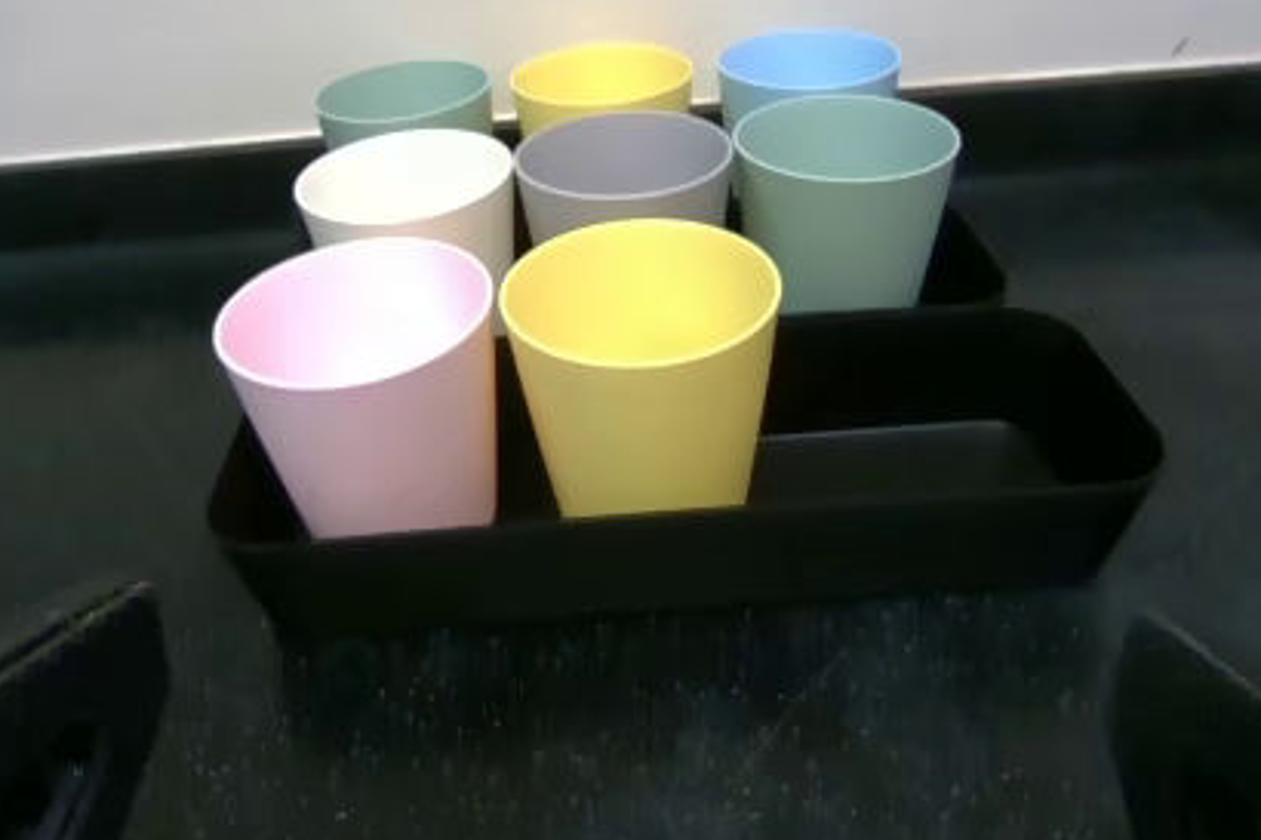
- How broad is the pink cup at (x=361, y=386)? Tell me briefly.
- The pink cup at (x=361, y=386): about 6.5 cm.
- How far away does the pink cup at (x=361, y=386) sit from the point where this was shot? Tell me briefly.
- Roughly 24.0 cm from the viewpoint.
